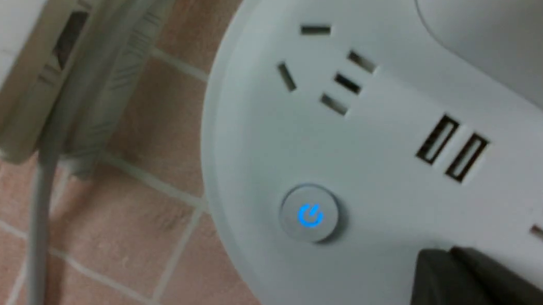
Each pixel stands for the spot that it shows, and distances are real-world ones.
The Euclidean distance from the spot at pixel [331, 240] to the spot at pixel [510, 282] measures 1.7 inches.
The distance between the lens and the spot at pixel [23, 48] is 4.9 inches.
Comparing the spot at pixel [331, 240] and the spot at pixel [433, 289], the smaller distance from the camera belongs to the spot at pixel [433, 289].
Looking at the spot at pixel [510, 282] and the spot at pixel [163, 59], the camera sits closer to the spot at pixel [510, 282].
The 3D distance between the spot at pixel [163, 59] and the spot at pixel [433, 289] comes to 4.3 inches.
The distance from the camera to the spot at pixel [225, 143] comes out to 5.0 inches.
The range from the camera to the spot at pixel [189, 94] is 6.2 inches.
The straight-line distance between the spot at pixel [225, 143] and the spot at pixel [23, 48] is 2.3 inches.
